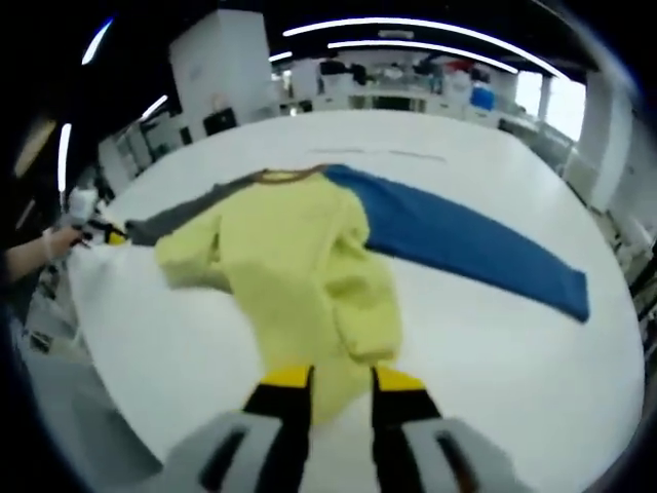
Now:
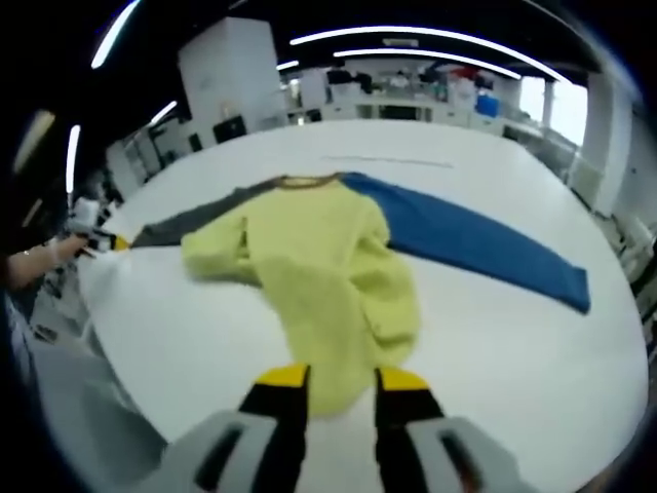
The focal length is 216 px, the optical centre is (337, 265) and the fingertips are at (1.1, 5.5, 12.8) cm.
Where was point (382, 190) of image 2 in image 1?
[366, 184]
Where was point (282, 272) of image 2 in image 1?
[254, 278]
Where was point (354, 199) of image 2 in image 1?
[334, 194]
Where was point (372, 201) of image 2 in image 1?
[353, 196]
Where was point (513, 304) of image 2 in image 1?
[506, 311]
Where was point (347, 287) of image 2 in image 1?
[320, 294]
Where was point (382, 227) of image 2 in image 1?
[362, 225]
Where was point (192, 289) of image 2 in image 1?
[167, 293]
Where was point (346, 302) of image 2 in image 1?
[318, 311]
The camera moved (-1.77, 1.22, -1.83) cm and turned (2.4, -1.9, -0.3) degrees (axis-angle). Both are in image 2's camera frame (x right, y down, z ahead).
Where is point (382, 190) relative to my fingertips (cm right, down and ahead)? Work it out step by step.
Same point in image 1: (366, 184)
Lens distortion: small
Corrected for the turn = (366, 184) rotated by (-2.4, 1.9, 0.3) degrees = (373, 194)
Disparity in x = 373 - 382 = -9 px, too small to triangulate
Estimated depth ~ 32.1 cm
Right of the camera ~ 7.1 cm
Down from the camera ~ -11.9 cm
From the fingertips = (right, down, depth) - fingertips = (7.1, -11.9, 32.1) - (1.1, 5.5, 12.8) = (6.0, -17.4, 19.3) cm
Would the fingertips close on that exact spot? no
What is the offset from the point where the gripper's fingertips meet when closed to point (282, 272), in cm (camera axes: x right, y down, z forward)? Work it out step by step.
Same point in image 1: (254, 278)
Lens distortion: too large to triangulate
Estimated depth ~ 22.5 cm
Right of the camera = (x - centre x) * depth / focal length = (282 - 337) * 22.5 / 216 = -5.7 cm
Down from the camera = (y - centre y) * depth / focal length = (272 - 265) * 22.5 / 216 = 0.7 cm
From the fingertips = (right, down, depth) - fingertips = (-5.7, 0.7, 22.5) - (1.1, 5.5, 12.8) = (-6.8, -4.8, 9.7) cm
Would the fingertips close on that exact spot? no
